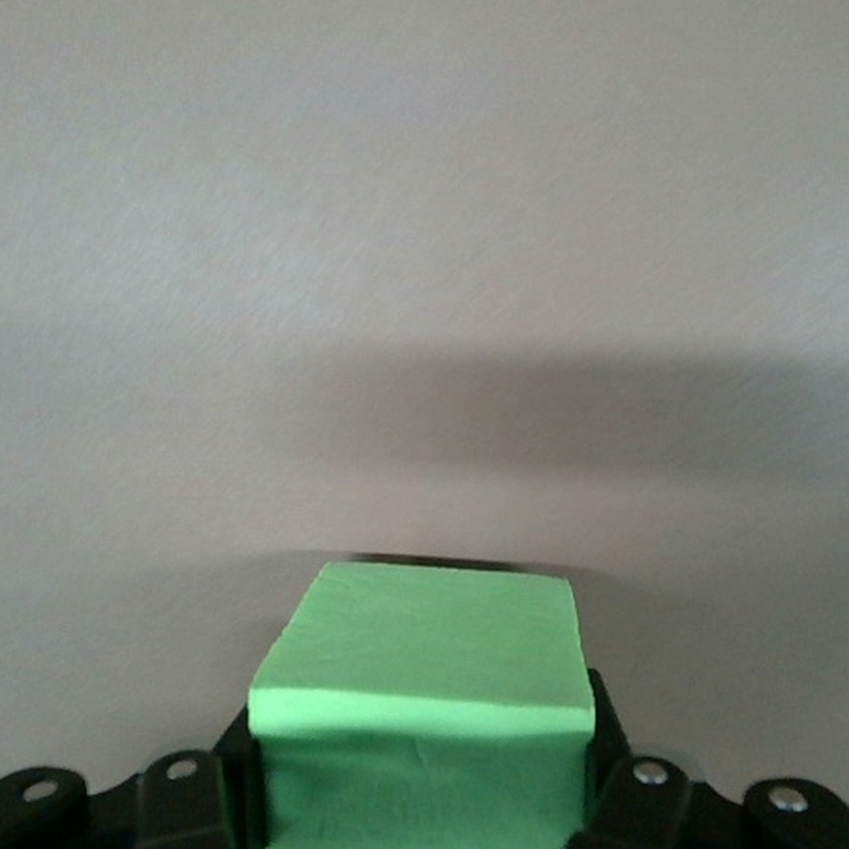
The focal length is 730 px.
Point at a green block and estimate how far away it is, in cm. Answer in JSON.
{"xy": [423, 714], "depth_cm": 11.8}
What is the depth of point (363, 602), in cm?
15.3
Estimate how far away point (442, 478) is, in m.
0.19
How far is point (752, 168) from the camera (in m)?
0.18
